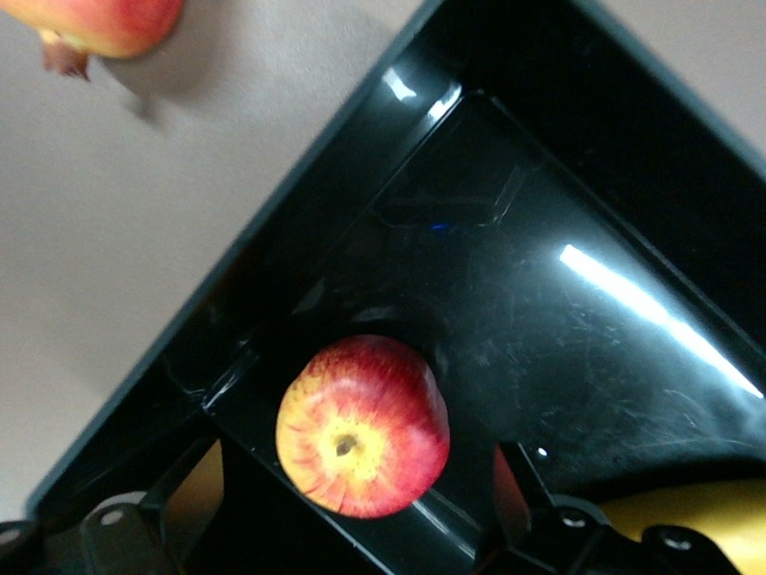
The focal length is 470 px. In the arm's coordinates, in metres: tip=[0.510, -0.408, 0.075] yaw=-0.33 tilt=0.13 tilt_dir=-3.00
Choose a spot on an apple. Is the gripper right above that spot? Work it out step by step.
Apple: at (363, 428)
Where the gripper would land: (362, 454)
Offset right in the image ≈ 0.001 m
Offset up in the image ≈ 0.010 m
Image right, in the arm's axes = (cos(yaw), sin(yaw)) = (cos(-0.33), sin(-0.33)) = (0.946, -0.324)
Image up, in the arm's axes = (-sin(yaw), cos(yaw)) = (0.324, 0.946)
Move = offset right * image right + offset up * image up = 0.001 * (0.946, -0.324) + 0.010 * (0.324, 0.946) = (0.004, 0.009) m
Target = tip + move = (0.510, -0.408) + (0.004, 0.009) = (0.514, -0.399) m
Distance to move = sqrt(0.004^2 + 0.009^2) = 0.010 m
Lined up (within 0.02 m)? 0.010 < 0.02, so yes
